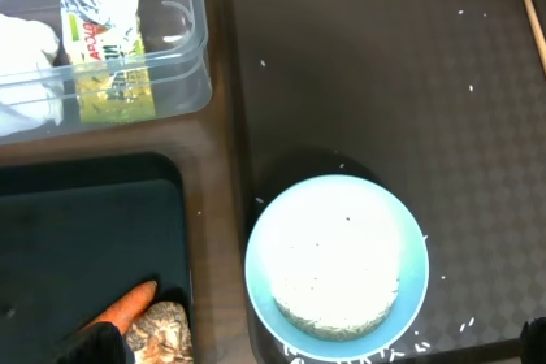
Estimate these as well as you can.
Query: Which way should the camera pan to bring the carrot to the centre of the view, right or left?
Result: left
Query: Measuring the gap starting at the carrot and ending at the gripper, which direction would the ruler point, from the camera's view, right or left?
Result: right
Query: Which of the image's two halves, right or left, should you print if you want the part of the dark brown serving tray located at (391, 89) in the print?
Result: right
